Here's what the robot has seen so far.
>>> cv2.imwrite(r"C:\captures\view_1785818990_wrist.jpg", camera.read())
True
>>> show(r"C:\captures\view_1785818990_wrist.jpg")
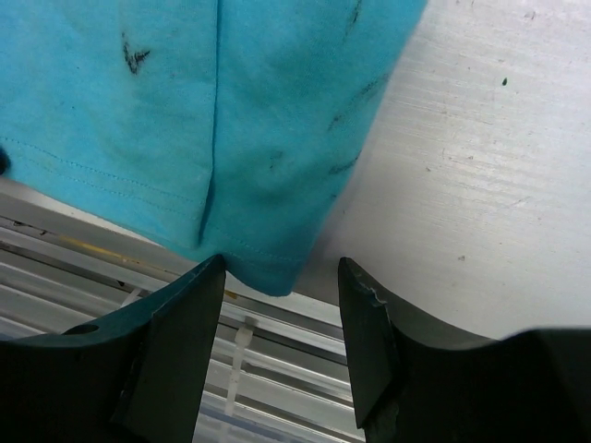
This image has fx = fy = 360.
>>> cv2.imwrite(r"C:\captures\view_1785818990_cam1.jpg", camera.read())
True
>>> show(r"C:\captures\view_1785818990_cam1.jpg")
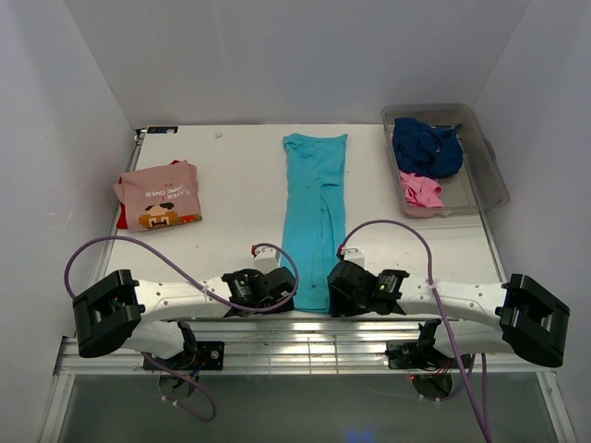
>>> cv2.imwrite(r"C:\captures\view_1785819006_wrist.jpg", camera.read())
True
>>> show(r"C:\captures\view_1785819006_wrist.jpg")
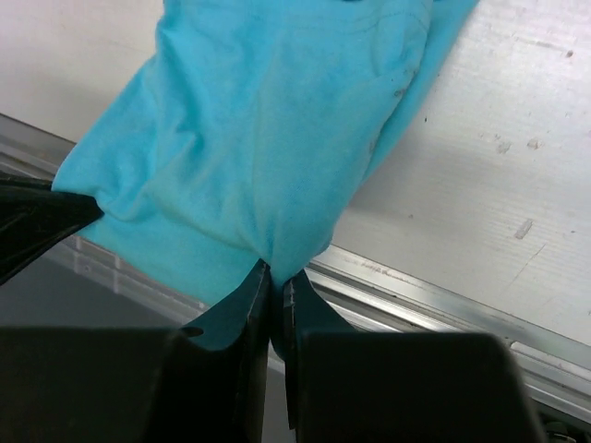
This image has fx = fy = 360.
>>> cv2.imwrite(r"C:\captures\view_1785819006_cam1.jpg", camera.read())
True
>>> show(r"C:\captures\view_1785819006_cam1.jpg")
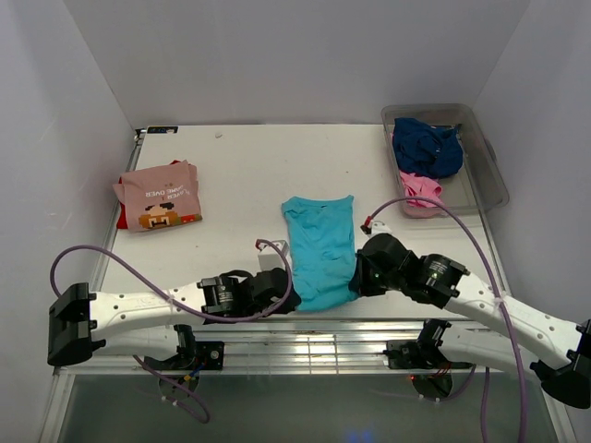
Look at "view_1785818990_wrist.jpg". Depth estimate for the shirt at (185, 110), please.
~129 mm
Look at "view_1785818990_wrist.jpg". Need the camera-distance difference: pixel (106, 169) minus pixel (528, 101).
~39 mm
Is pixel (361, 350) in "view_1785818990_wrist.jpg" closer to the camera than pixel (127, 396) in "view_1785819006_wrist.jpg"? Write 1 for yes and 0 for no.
0
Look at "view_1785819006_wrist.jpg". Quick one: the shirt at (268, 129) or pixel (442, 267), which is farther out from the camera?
pixel (442, 267)
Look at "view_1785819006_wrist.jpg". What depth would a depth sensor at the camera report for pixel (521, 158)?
~210 mm
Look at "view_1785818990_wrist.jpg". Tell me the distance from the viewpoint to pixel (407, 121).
~119 mm
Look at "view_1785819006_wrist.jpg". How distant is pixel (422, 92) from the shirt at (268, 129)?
~98 mm
